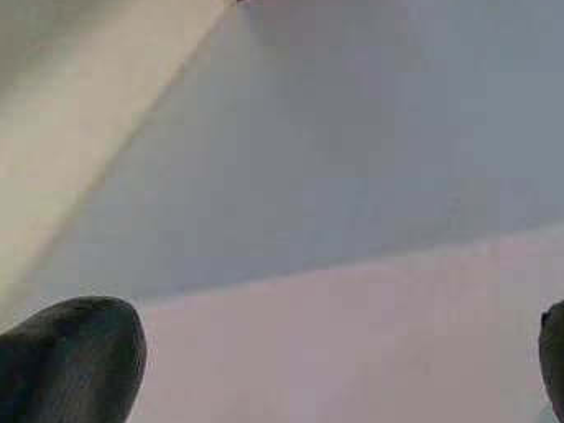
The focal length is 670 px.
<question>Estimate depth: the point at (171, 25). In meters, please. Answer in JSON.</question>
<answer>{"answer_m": 0.588}</answer>
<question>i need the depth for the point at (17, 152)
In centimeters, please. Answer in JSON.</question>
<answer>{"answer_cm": 43.3}</answer>
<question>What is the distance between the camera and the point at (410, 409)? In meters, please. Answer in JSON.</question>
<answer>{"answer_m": 0.184}</answer>
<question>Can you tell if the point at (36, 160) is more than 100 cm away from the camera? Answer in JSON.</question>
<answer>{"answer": false}</answer>
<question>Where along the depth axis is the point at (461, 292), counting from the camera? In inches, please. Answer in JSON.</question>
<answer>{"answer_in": 8.3}</answer>
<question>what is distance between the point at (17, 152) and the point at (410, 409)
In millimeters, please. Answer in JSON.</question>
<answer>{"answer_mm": 337}</answer>
